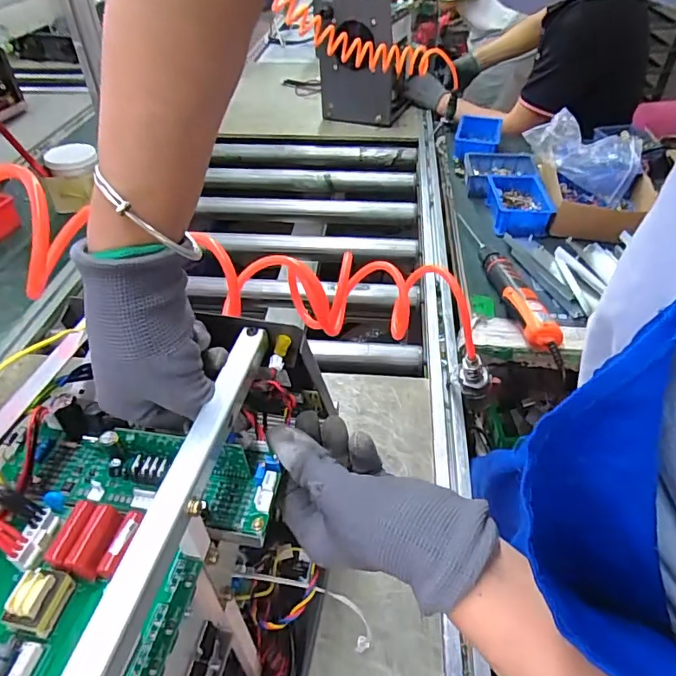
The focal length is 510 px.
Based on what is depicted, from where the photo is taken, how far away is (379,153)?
1299 mm

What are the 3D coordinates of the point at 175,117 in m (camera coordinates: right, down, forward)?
(-0.073, -0.099, 0.228)

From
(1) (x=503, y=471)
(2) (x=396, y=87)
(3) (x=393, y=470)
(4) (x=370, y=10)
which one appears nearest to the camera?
(1) (x=503, y=471)

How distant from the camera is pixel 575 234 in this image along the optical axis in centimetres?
89.4

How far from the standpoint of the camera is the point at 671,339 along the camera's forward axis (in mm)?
168

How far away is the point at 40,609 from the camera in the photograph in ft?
0.786

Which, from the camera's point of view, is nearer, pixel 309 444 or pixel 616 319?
pixel 616 319

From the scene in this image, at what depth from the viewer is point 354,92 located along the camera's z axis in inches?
55.52

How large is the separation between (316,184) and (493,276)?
57.9 cm

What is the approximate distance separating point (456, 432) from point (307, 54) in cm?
174.6

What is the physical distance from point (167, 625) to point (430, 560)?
134mm

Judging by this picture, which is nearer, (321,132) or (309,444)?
(309,444)

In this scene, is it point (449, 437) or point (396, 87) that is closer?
point (449, 437)

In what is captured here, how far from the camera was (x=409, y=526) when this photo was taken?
0.266 metres

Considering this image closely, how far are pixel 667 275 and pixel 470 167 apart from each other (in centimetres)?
92.3

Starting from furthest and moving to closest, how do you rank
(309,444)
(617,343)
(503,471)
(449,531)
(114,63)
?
(503,471)
(309,444)
(449,531)
(617,343)
(114,63)

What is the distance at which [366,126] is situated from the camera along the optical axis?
135.3 centimetres

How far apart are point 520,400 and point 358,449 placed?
0.760 m

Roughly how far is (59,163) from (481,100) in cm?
142.2

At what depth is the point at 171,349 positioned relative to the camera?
266mm

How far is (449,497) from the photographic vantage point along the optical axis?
0.285 metres

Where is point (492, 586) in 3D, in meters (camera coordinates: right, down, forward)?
(0.077, 0.124, 0.253)

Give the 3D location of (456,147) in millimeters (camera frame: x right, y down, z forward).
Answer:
(262, -421, 1118)
